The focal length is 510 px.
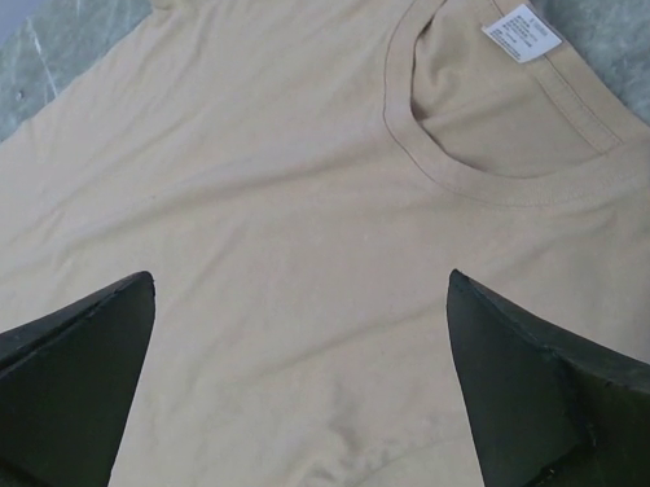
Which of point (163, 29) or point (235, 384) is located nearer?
point (235, 384)

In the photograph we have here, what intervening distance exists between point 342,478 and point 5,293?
0.391 meters

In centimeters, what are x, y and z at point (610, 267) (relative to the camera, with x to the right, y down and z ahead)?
(14.4, 1.2, 25.9)

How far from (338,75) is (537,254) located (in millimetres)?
176

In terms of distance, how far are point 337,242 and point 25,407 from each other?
25.7 cm

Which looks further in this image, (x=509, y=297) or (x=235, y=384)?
(x=235, y=384)

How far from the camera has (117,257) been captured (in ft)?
1.413

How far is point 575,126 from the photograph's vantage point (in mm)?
273

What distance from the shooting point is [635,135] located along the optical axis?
25.9 cm

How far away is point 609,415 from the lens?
6.7 cm

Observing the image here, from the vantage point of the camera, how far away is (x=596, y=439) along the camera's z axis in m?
0.071

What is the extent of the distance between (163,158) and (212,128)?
5.5 cm

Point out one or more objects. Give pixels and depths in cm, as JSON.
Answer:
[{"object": "shirt", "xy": [281, 202], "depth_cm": 35.8}]

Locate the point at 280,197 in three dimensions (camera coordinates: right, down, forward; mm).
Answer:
(-32, -33, 359)

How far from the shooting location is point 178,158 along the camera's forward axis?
1.345 feet

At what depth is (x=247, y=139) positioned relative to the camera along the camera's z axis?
37.9cm

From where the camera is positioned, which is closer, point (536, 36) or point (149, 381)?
point (536, 36)

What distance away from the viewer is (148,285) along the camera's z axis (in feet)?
0.476
